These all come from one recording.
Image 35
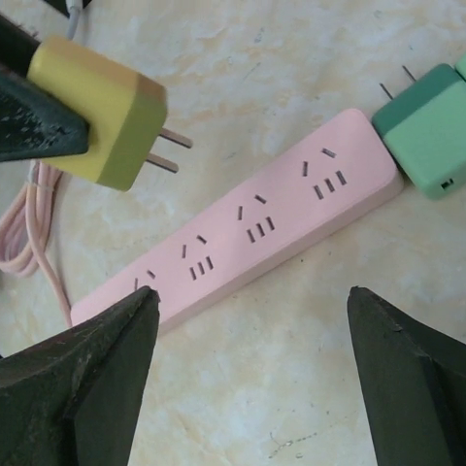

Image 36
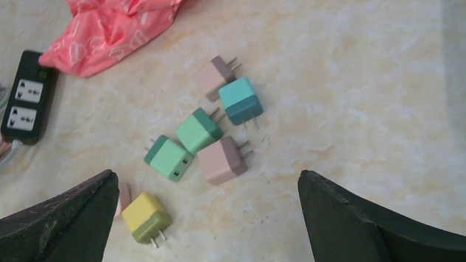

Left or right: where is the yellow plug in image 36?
left
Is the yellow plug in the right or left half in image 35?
left
